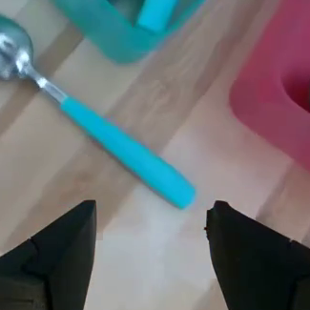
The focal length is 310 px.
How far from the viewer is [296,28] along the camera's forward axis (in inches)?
10.01

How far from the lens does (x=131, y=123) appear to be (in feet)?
0.71

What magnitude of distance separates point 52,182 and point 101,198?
0.111 ft

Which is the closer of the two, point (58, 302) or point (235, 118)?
point (58, 302)

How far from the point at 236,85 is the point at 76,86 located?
0.387ft

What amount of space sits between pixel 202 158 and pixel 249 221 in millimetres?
143

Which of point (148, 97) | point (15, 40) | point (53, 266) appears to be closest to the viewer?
point (53, 266)

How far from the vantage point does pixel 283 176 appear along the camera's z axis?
0.25 meters

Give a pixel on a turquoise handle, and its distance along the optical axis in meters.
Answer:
(71, 109), 0.197 meters

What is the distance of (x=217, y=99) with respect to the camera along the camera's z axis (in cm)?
23.8

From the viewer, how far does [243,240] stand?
0.08 m

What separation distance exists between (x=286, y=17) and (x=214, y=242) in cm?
22.1

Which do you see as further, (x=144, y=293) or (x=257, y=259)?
(x=144, y=293)

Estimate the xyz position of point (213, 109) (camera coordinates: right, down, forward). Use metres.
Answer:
(0.042, -0.034, 0.236)

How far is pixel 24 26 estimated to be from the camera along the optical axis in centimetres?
19.9

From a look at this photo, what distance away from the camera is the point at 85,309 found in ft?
0.65

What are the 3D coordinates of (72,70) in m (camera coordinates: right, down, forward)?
(-0.057, -0.058, 0.206)

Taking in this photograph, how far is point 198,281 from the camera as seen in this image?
22.3 centimetres
